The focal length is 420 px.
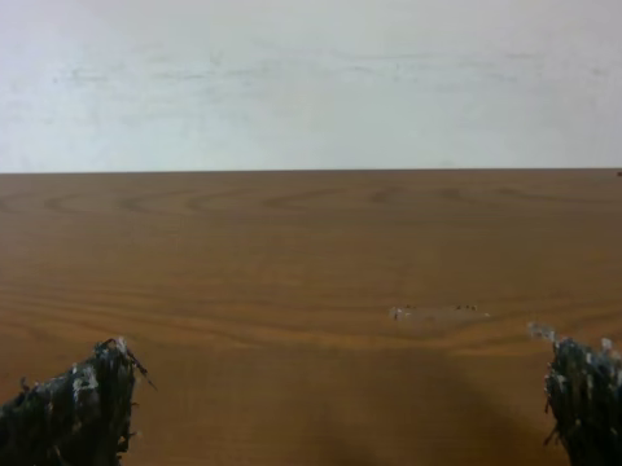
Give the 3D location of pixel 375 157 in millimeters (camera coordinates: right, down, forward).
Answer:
(92, -108, 599)

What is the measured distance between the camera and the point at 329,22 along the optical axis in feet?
1.720

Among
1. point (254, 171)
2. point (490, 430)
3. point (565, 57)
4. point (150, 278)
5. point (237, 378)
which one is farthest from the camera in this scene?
point (254, 171)

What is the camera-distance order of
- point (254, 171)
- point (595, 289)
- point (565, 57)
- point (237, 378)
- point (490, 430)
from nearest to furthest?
point (490, 430)
point (237, 378)
point (595, 289)
point (565, 57)
point (254, 171)

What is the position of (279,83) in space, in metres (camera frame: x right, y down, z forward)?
(-0.042, -0.201, 0.567)

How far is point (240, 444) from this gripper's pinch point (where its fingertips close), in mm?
200

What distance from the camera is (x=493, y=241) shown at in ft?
1.423

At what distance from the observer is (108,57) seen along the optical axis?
1.909 ft

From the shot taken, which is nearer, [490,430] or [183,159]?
[490,430]

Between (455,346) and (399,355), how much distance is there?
4.4 centimetres

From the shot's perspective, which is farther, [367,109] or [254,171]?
[254,171]

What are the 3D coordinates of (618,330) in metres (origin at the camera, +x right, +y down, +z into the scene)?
(0.241, 0.077, 0.315)

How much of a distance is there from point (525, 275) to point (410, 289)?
0.362ft

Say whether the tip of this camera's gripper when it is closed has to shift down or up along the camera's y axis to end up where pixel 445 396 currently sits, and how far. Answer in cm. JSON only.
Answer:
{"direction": "down", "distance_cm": 7.6}

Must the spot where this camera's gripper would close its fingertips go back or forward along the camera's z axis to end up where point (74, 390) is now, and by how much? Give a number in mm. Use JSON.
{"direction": "back", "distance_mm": 17}

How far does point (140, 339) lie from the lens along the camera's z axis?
1.146ft

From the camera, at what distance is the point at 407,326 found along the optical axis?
1.109ft

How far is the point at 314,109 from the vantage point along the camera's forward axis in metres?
0.577

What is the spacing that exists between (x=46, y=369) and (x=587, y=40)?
2.170ft

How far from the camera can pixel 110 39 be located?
1.871ft

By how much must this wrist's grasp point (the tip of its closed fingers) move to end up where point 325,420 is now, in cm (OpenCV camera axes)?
(0.6, 8.7, 17.7)

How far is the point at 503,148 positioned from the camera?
56.9 centimetres

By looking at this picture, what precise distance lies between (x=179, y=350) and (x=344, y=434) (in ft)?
0.486

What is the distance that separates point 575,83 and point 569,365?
56.4cm

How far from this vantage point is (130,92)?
601 millimetres

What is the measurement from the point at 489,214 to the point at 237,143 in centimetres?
35.8
